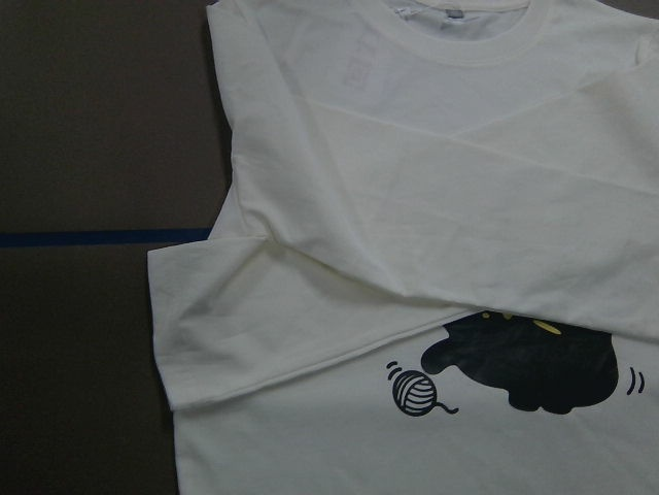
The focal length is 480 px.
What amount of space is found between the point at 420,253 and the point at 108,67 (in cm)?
28.0

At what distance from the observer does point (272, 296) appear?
0.34m

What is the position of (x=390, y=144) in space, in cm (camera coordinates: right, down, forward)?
(4.9, -8.4, 38.4)

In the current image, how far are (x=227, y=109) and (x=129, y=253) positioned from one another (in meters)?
0.13

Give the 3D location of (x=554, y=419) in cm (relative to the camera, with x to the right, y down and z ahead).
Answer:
(15.9, 11.9, 33.8)

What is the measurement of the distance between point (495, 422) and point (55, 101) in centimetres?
39.6

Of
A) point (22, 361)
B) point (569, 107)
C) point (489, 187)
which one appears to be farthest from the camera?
point (569, 107)

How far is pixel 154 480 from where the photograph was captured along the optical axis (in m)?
0.30

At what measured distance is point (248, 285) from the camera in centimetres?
33.8

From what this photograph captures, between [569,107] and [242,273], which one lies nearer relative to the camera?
[242,273]

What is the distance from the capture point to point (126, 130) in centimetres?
35.9

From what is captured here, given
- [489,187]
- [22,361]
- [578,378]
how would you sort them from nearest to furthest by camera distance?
[22,361] → [578,378] → [489,187]

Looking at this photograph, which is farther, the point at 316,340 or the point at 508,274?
the point at 508,274

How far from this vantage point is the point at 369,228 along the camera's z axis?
1.180 ft

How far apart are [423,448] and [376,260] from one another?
132 mm

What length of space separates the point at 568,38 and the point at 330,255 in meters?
0.32

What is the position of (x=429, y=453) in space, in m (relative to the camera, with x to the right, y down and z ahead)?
(0.067, 0.135, 0.319)

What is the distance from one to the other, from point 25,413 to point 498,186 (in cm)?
37.0

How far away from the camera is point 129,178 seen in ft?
1.14

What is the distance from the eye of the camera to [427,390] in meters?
0.33

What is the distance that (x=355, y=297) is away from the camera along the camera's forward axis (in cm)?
34.4

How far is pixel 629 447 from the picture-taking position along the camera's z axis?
340 mm

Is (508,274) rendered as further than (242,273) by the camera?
Yes
